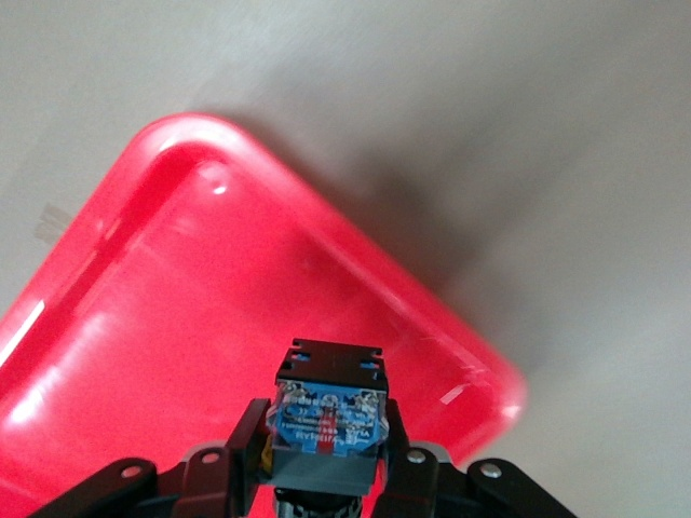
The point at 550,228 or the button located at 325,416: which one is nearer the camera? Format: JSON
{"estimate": "button located at 325,416"}

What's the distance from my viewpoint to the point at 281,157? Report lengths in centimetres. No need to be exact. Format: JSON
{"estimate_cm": 22}

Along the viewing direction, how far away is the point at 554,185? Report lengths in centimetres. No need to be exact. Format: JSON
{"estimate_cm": 23}

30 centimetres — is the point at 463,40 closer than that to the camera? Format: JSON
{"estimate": true}

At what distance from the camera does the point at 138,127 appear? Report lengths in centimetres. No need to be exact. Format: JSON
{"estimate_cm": 21}

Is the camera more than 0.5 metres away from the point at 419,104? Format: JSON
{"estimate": false}

